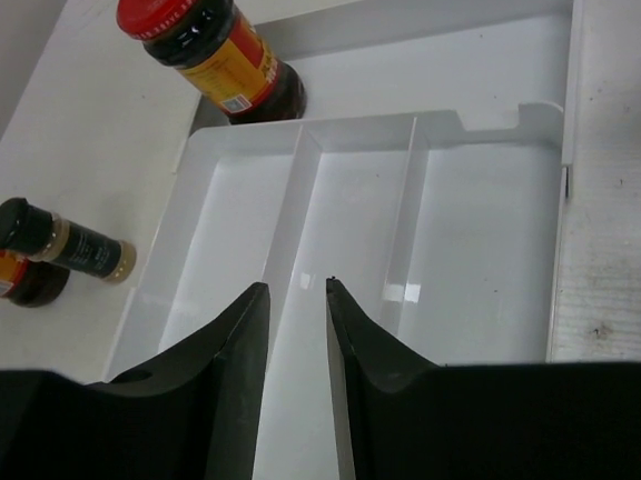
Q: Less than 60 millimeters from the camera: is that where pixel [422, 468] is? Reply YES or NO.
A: YES.
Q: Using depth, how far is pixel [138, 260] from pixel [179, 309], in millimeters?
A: ~80 millimeters.
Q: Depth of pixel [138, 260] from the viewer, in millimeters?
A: ~383 millimeters.
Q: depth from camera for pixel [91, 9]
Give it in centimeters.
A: ~61.5 centimeters.
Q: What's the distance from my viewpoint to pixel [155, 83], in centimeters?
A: ~46.6 centimeters.
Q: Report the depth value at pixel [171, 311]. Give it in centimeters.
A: ~33.7 centimeters.
